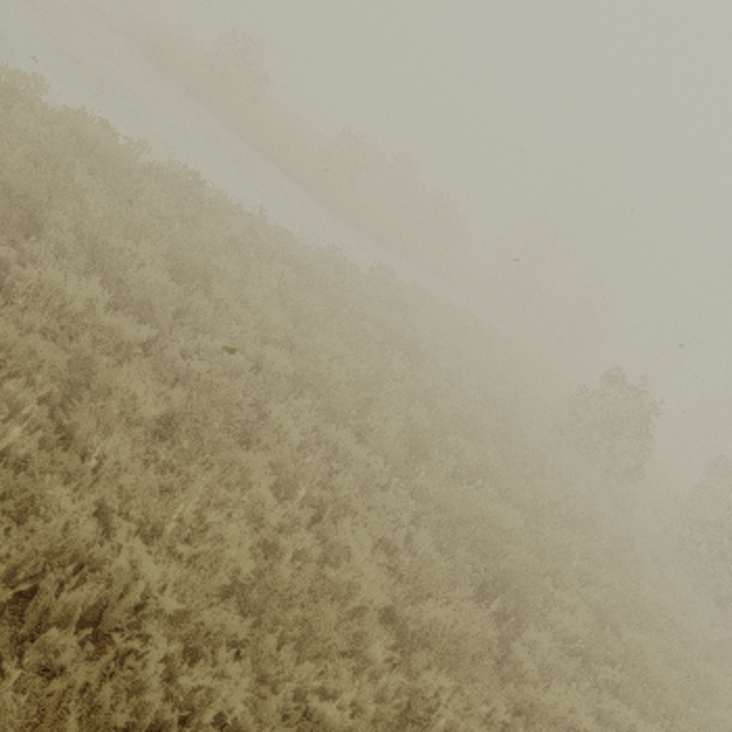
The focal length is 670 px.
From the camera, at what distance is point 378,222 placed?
28.8 metres

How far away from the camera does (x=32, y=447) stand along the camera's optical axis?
5026mm

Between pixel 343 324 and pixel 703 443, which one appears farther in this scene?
pixel 703 443

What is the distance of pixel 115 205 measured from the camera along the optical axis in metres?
9.83

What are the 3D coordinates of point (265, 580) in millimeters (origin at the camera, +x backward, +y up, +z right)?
(-5328, -1742, -795)

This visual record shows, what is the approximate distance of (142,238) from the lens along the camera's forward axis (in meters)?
8.83

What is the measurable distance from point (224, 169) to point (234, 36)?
12.9 m

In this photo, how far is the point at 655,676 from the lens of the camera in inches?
346

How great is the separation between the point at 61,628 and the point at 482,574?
5451 millimetres

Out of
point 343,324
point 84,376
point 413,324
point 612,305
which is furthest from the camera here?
point 612,305

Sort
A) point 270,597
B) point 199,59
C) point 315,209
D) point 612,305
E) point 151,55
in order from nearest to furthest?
point 270,597 < point 315,209 < point 151,55 < point 199,59 < point 612,305

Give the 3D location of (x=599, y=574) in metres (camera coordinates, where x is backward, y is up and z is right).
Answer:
(-10.95, -3.54, 3.96)

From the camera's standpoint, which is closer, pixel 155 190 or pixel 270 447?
pixel 270 447

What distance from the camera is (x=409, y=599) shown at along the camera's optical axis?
6.57m

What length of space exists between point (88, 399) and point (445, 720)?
4.10 metres

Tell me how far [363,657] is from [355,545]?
41.2 inches

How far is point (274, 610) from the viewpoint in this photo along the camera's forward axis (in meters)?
5.26

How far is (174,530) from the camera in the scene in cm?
516

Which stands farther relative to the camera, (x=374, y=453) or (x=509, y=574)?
(x=374, y=453)

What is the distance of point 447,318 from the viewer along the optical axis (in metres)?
20.5
